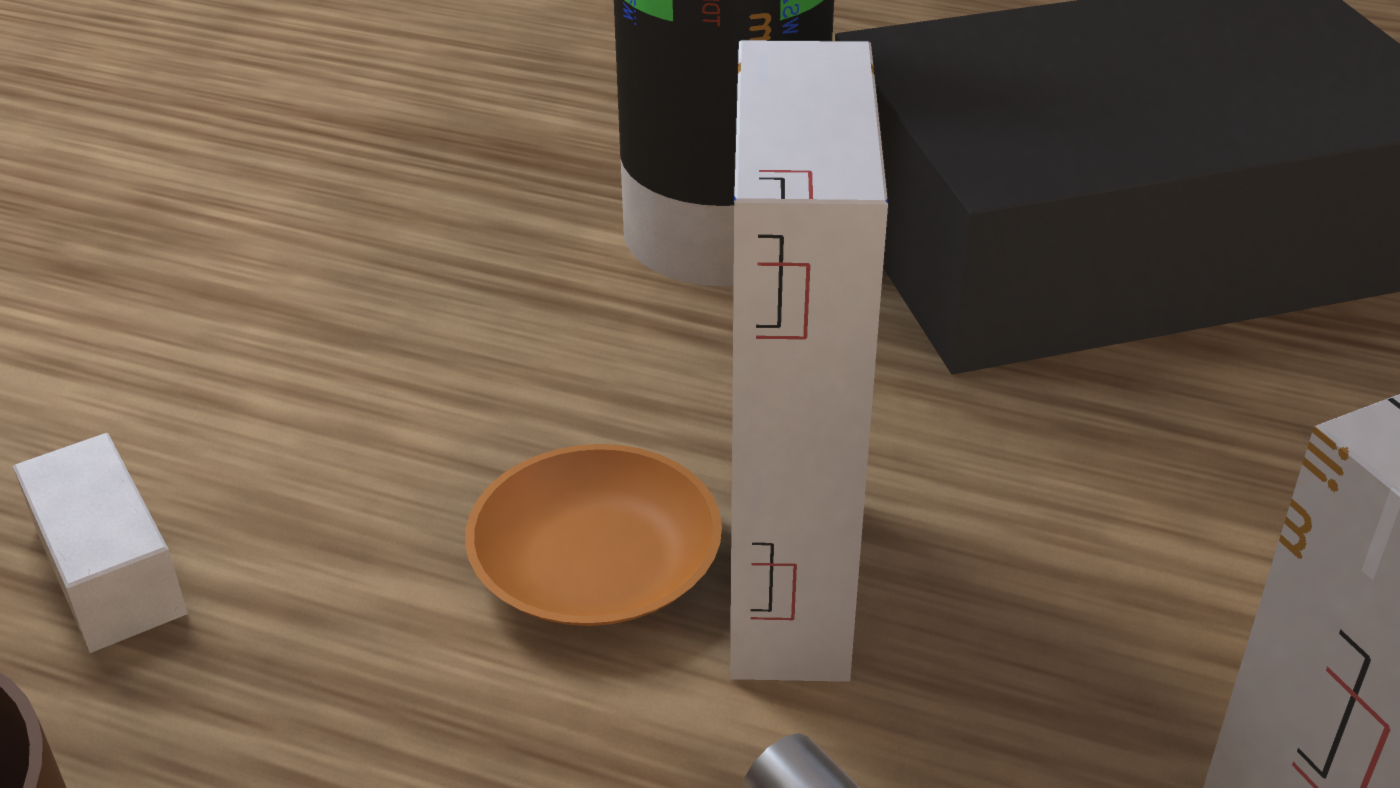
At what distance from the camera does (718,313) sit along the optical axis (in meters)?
0.669

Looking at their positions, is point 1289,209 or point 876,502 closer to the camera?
point 876,502

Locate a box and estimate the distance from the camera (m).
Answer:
(802, 351), 0.432 m

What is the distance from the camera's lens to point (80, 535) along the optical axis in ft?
1.719

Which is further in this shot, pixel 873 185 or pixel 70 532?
pixel 70 532

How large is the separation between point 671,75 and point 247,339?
202 millimetres

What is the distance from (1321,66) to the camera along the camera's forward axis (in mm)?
672

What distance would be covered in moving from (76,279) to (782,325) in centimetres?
39.1

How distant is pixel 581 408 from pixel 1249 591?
25.0cm

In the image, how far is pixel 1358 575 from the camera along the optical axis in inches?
13.28

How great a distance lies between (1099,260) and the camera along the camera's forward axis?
0.620 m

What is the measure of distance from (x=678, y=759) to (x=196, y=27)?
21.84 inches

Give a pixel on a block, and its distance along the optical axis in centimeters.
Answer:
(101, 541), 52.2 centimeters

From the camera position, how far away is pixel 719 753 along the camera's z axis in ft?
1.622

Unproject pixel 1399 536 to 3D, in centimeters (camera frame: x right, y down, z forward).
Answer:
(13.9, 2.8, 32.3)

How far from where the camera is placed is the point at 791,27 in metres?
0.617

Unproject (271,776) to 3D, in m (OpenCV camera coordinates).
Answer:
(-0.129, 0.115, 0.489)

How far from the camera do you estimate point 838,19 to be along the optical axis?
34.42 inches

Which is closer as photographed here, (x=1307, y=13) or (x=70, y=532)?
(x=70, y=532)
